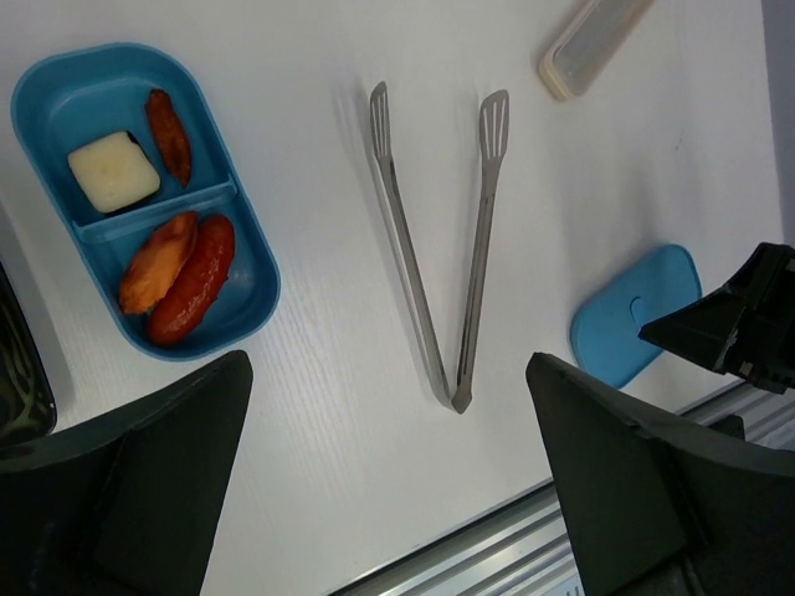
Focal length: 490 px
The actual distance between the blue lid at (661, 284) and the red sausage at (180, 311) is close to 0.475 m.
Comparing the blue lid at (661, 284) with the red sausage at (180, 311), the object at greater depth is the blue lid.
Width-wise, the red sausage at (180, 311) comes in at 0.027 m.
The real-world length of the red sausage at (180, 311) comes to approximately 0.092 m.
